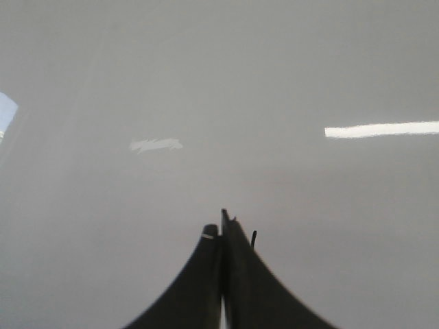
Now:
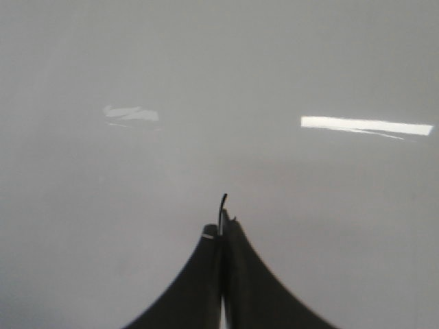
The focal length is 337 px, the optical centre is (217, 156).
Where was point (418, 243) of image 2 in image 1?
out of view
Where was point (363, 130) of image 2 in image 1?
[385, 134]
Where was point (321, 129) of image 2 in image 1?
[342, 137]
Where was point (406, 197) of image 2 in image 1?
out of view
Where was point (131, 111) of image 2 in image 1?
[156, 140]
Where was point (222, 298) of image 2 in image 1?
on the gripper
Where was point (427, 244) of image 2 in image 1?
out of view
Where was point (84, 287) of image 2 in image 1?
out of view
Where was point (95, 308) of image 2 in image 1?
out of view
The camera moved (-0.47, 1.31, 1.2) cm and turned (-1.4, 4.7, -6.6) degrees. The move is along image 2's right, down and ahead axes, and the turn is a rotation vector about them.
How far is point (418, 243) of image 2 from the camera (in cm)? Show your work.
Match in image 1: out of view, so can't triangulate
Depth by eye: about 31.8 cm
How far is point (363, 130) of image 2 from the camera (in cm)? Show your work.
Match in image 1: (385, 134)
Lens distortion: small
With the camera's turn undone = (385, 134) rotated by (1.4, -4.7, 6.6) degrees = (354, 144)
Parallax in y = 144 - 130 = 14 px
Pixels from centre = 144 - 156 = -12 px
Depth = (focal length * move down - pixels from centre * move ahead) / parallax = (337 * 1.31 - (-12) * 1.2) / 14 = (441.47 - (-14.4)) / 14 = 455.87 / 14 = 32.6 cm
